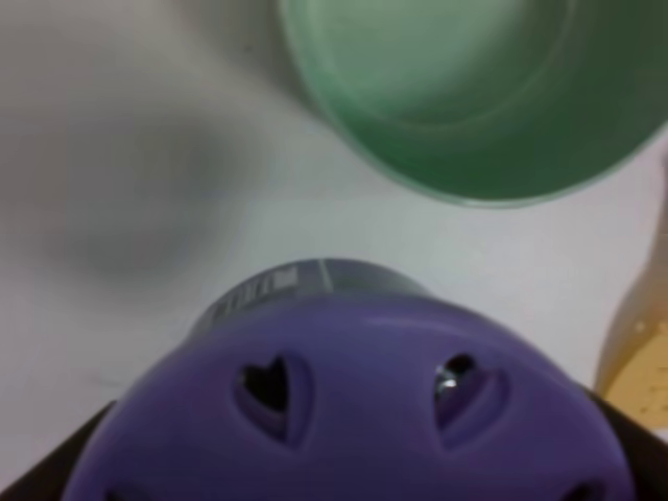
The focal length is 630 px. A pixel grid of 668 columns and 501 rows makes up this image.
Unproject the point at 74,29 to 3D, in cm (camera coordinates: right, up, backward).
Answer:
(-6.4, 5.4, -16.0)

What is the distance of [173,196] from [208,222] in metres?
0.012

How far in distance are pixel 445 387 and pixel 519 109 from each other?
13.2 centimetres

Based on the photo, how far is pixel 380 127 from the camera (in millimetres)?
183

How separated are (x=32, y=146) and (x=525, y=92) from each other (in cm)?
13.7

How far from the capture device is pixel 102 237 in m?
0.174

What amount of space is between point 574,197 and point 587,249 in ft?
0.063

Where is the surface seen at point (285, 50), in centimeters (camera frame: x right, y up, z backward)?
(-1.3, 5.3, -17.3)

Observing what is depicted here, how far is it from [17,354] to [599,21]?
18.7 centimetres

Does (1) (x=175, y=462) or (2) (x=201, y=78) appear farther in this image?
(2) (x=201, y=78)

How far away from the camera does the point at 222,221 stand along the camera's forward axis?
182mm

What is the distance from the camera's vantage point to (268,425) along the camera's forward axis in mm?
73

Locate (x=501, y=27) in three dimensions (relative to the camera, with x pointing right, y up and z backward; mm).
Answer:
(48, 63, -185)

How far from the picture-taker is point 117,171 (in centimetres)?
17.1

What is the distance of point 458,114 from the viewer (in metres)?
0.188

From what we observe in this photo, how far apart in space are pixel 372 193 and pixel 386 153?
0.058ft

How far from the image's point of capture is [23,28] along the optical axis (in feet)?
0.516

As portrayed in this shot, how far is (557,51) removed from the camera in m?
0.187

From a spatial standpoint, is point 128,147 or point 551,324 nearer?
point 128,147

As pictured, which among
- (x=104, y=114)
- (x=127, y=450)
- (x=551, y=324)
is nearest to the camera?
(x=127, y=450)

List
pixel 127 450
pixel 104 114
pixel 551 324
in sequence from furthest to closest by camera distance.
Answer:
1. pixel 551 324
2. pixel 104 114
3. pixel 127 450

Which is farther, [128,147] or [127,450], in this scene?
[128,147]

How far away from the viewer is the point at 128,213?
0.572ft
